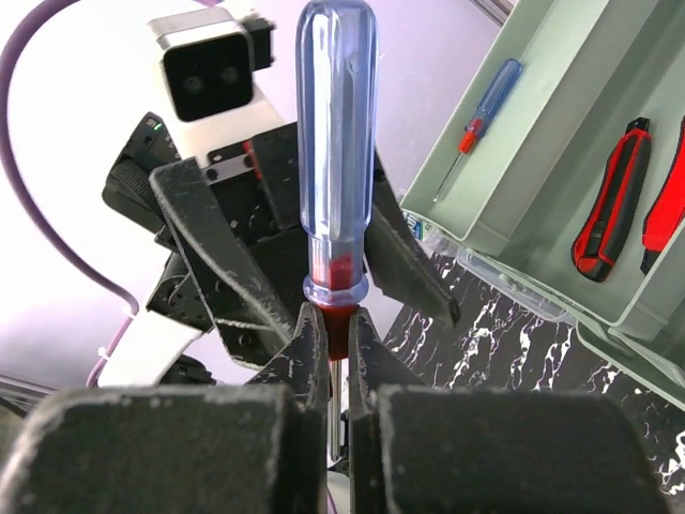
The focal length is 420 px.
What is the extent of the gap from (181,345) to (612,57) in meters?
0.459

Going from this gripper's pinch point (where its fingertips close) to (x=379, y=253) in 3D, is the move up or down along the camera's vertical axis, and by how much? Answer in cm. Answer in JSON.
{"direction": "up", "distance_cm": 2.4}

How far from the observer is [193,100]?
203 mm

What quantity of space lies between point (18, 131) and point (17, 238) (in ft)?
0.584

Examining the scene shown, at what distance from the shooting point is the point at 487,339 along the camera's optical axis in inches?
24.65

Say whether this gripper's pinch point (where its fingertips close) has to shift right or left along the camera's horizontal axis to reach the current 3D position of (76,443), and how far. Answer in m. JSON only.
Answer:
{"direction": "left", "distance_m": 0.019}

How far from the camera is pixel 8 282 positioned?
28.37 inches

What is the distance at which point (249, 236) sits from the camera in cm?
21.9

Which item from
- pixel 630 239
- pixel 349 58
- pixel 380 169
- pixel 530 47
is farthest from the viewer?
pixel 530 47

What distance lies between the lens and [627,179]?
362mm

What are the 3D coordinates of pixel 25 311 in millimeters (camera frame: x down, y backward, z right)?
(88, -740, -575)

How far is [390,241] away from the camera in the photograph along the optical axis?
0.643ft

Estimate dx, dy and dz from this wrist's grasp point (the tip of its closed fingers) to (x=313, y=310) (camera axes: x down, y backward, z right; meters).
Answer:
(-0.004, 0.016, -0.009)

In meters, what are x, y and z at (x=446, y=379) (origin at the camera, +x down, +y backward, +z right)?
(0.187, -0.665, 0.159)

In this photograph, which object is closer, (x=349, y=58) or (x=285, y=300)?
(x=349, y=58)

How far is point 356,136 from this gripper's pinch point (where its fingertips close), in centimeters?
6.7

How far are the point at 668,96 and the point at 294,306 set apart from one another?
0.397 meters

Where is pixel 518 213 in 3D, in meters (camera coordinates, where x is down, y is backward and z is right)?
(-0.044, -0.386, 0.159)

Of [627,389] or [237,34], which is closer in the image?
[237,34]

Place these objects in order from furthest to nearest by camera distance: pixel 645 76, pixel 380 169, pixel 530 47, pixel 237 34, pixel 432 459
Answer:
pixel 530 47
pixel 645 76
pixel 380 169
pixel 237 34
pixel 432 459

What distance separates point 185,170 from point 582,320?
347 mm

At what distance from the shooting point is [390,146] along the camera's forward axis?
2.679 feet

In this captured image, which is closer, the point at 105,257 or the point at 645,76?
the point at 645,76

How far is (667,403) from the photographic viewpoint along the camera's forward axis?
0.381m

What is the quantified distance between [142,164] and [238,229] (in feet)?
0.289

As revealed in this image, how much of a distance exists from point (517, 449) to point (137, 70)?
2.612ft

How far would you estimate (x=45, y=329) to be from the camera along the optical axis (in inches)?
29.83
